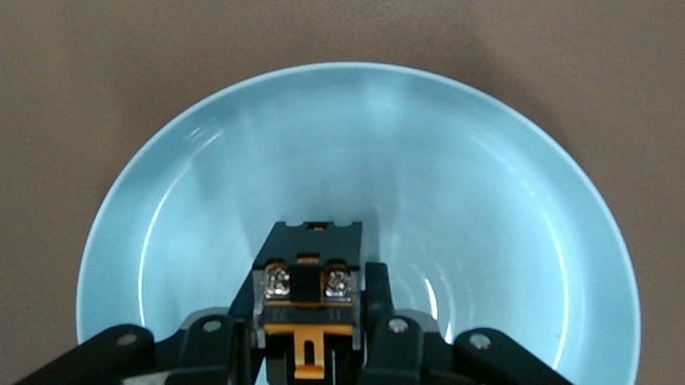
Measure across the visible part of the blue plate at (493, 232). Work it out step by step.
Real span ≈ 16.6 cm
Edges: (113, 187), (627, 254)
Span in the image = √((627 − 113)² + (254 − 187)²) = 518 px
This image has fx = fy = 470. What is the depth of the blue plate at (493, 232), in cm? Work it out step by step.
Depth = focal length × real span ÷ span in the image = 470 × 16.6 ÷ 518 = 15.1 cm
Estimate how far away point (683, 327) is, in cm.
17.1
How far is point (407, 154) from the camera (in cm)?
16.1
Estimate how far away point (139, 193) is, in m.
0.16
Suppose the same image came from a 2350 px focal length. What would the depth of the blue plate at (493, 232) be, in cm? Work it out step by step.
Depth = focal length × real span ÷ span in the image = 2350 × 16.6 ÷ 518 = 75.3 cm
